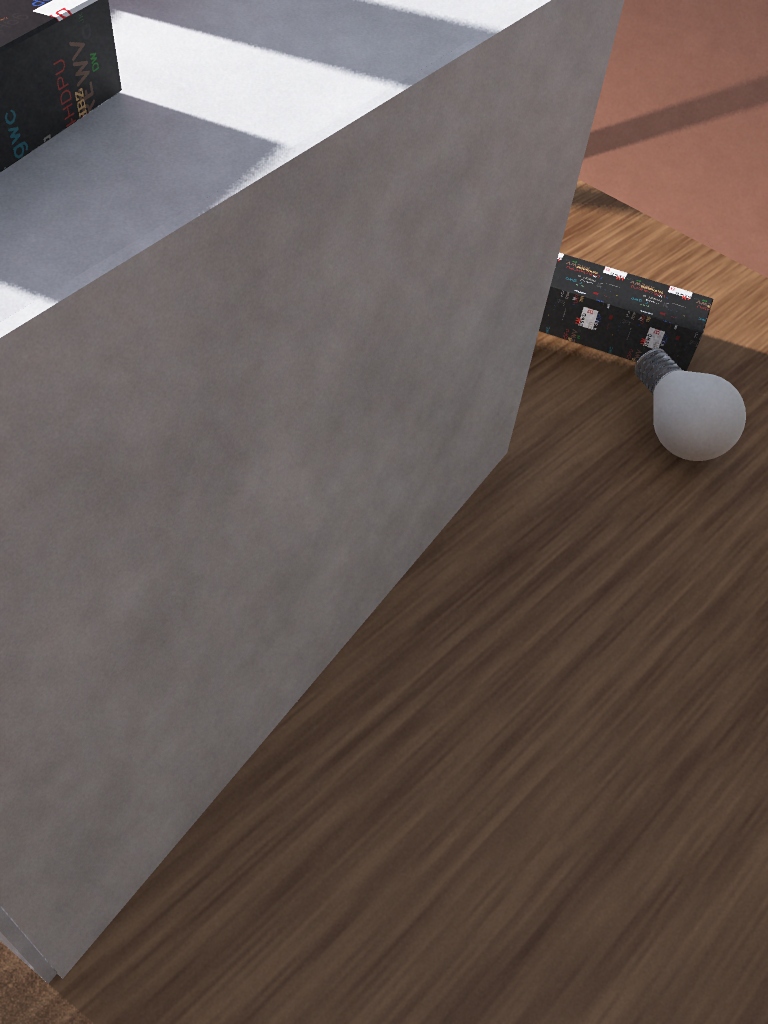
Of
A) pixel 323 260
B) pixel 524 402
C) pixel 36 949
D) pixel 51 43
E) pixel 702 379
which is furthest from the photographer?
pixel 524 402

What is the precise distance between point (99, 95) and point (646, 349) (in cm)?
50.2

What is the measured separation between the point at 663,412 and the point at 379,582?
234 millimetres

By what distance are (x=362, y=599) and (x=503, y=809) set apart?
130mm

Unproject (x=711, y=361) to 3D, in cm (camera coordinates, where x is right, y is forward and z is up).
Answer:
(25.4, 68.2, 11.7)

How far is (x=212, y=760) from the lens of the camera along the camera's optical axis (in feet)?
1.325

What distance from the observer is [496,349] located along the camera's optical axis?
470 mm

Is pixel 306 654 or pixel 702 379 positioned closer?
pixel 306 654

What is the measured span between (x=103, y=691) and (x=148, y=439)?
0.095m

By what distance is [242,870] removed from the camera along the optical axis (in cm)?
41.1

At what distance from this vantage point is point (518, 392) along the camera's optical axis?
1.807 ft

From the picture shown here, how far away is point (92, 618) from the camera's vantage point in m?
0.261

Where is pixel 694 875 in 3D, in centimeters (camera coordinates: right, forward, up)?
(15.0, 42.5, -17.5)

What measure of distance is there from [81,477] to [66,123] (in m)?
0.096

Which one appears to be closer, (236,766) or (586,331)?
(236,766)

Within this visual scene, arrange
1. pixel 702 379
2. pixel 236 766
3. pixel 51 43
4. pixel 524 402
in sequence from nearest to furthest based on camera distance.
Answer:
pixel 51 43
pixel 236 766
pixel 702 379
pixel 524 402

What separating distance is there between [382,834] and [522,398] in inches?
13.17

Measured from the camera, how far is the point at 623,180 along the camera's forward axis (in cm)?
216.4

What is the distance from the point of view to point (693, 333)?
0.638 meters

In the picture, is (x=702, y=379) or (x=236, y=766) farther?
(x=702, y=379)

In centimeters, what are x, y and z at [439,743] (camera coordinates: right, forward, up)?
(2.9, 46.0, -12.1)

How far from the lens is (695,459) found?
1.937 feet

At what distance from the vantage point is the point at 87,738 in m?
0.294
